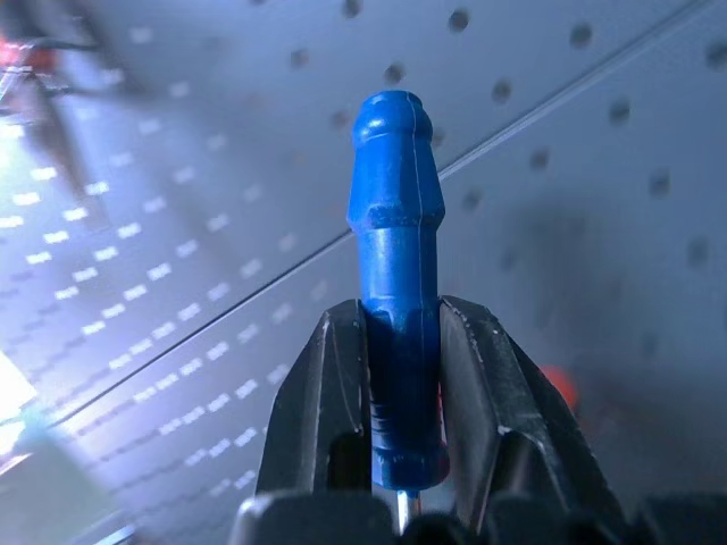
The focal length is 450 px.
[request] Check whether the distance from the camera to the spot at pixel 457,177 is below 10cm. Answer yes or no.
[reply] no
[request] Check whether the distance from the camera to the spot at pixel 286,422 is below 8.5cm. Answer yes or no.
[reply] yes
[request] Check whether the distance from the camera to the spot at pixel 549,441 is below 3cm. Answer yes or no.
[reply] no
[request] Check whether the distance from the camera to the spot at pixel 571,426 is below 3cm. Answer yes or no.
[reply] no
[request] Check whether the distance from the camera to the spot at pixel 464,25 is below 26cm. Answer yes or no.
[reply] yes
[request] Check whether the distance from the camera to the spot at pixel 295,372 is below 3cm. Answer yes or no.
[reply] no
